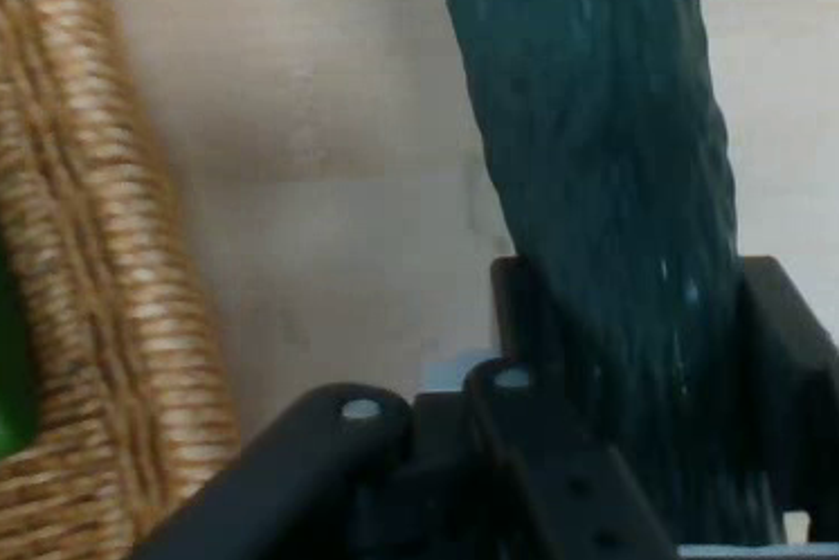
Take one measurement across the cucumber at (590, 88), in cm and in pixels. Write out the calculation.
Real size ~ 3.1 cm
Endpoints: (476, 113), (707, 64)
Apparent size = sqrt((707 - 476)**2 + (113 - 64)**2) = 236 px
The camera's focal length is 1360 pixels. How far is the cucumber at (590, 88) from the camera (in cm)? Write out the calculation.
Depth = focal length * real size / apparent size = 1360 * 3.1 / 236 = 17.9 cm
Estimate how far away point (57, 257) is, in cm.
27.6
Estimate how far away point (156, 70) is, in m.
0.28
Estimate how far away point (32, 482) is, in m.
0.27
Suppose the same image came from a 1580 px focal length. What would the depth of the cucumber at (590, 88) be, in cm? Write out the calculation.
Depth = focal length * real size / apparent size = 1580 * 3.1 / 236 = 20.8 cm
